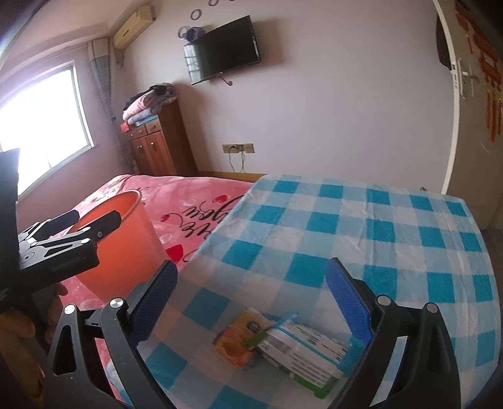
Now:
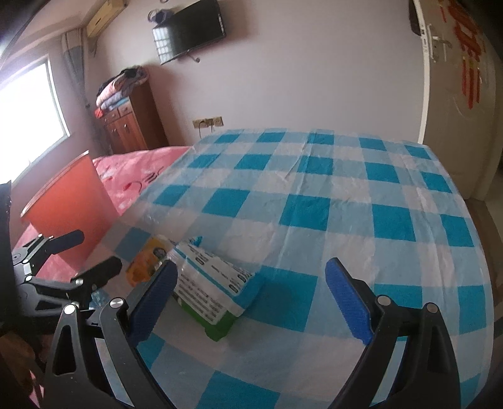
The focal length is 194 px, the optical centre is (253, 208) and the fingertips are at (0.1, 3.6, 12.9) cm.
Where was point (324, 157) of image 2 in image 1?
[386, 221]
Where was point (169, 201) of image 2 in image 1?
[242, 263]
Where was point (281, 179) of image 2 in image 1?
[355, 247]
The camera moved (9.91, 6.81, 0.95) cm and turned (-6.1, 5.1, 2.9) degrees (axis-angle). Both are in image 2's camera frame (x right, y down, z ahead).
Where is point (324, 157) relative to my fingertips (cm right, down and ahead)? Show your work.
In image 1: (386, 221)
Lens distortion: too large to triangulate
Depth by eye ≈ 31.7 cm
Right of the camera ≈ 12.4 cm
Down from the camera ≈ -8.9 cm
Offset = (right, down, depth) - fingertips = (12.4, -8.9, 31.7) - (0.1, 3.6, 12.9) = (12.3, -12.5, 18.8) cm
Would the fingertips close on that exact spot? no
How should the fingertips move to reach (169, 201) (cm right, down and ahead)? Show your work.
In image 1: (242, 263)
Lens distortion: too large to triangulate
Depth by eye ≈ 30.3 cm
Right of the camera ≈ -14.1 cm
Down from the camera ≈ -1.1 cm
Offset = (right, down, depth) - fingertips = (-14.1, -1.1, 30.3) - (0.1, 3.6, 12.9) = (-14.2, -4.7, 17.4) cm
Would the fingertips close on that exact spot? no
